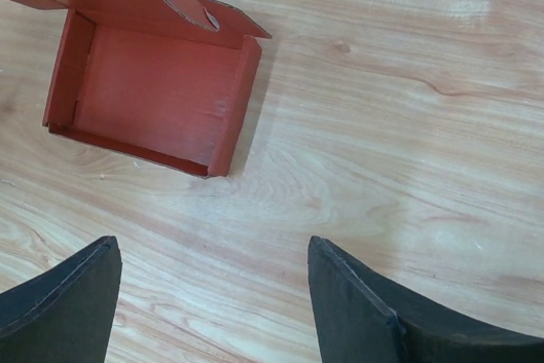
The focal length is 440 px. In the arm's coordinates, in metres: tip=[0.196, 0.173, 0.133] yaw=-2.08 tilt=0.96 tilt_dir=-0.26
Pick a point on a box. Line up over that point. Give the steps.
Box: at (158, 53)
Where the gripper would land: (275, 233)
Gap right in the picture ~ -0.076 m
Gap up in the picture ~ 0.117 m
Picture right, in the arm's axes = (cos(yaw), sin(yaw)) = (cos(-2.08), sin(-2.08)) = (-0.487, -0.873)
Picture up, in the arm's axes = (-sin(yaw), cos(yaw)) = (0.873, -0.487)
Move = gap right * picture right + gap up * picture up = -0.076 * (-0.487, -0.873) + 0.117 * (0.873, -0.487) = (0.139, 0.009) m
Goal = tip + move = (0.196, 0.173) + (0.139, 0.009) = (0.335, 0.182) m
Distance to move = sqrt(0.139**2 + 0.009**2) = 0.139 m
Lined up before the move (within 0.02 m)? 0.139 >= 0.02, so no
